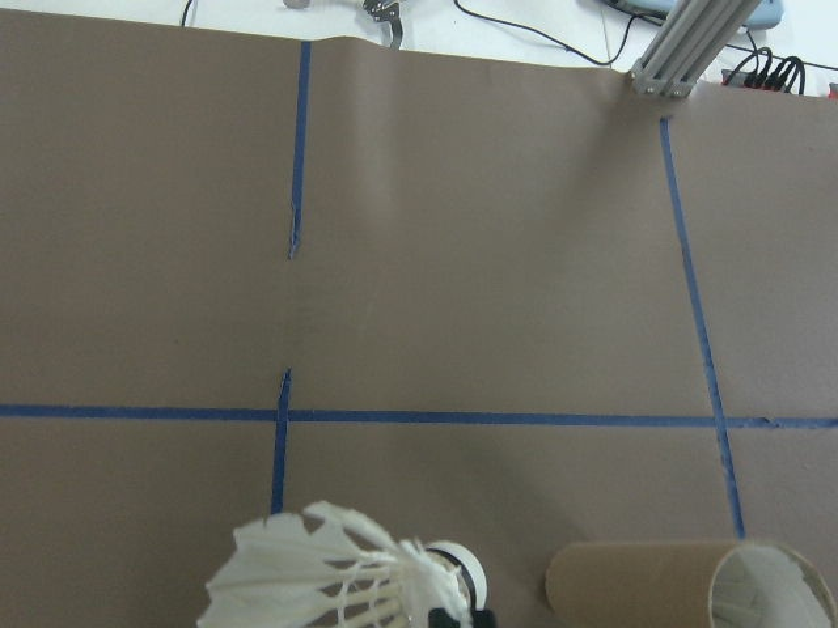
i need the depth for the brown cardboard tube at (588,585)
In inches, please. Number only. 16.6
